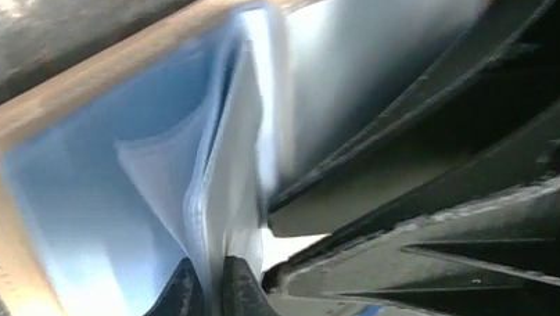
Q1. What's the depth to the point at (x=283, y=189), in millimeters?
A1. The camera sees the point at (x=283, y=189) at a depth of 180 millimeters.

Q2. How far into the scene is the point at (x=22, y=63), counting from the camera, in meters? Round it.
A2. The point at (x=22, y=63) lies at roughly 0.11 meters from the camera.

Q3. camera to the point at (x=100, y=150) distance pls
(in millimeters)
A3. The point at (x=100, y=150) sits 135 millimeters from the camera.

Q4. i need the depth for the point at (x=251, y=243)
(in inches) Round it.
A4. The point at (x=251, y=243) sits 7 inches from the camera.

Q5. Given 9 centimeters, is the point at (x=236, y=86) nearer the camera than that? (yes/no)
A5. No

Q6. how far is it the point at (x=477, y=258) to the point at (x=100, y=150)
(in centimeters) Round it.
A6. Between the point at (x=477, y=258) and the point at (x=100, y=150), the distance is 10 centimeters.

